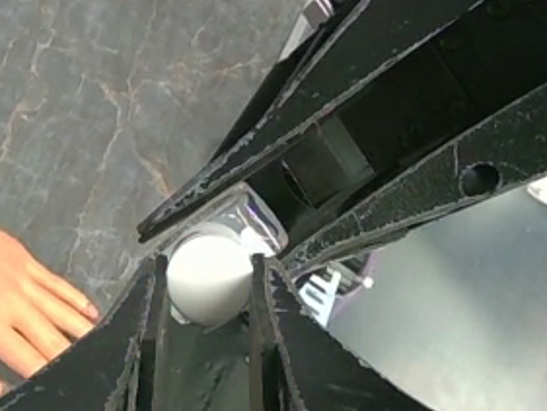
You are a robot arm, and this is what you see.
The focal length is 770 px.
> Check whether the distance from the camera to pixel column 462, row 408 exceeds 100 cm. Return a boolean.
false
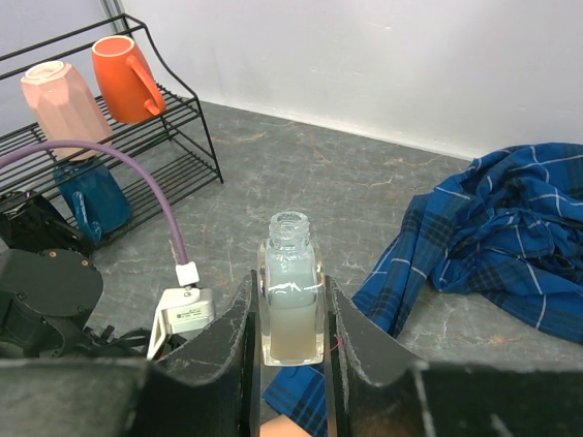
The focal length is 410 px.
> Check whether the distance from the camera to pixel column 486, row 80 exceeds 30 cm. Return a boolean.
true
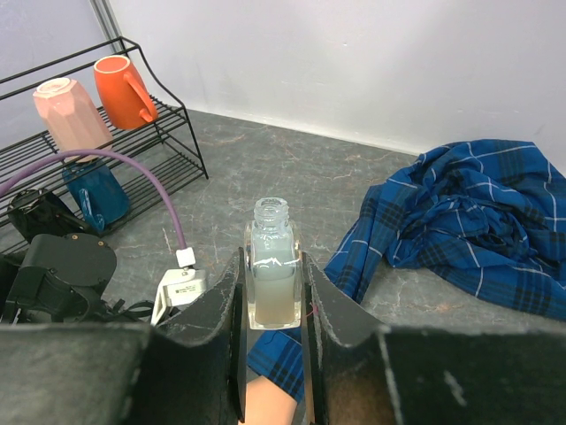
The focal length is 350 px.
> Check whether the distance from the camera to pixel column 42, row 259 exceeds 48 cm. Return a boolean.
false
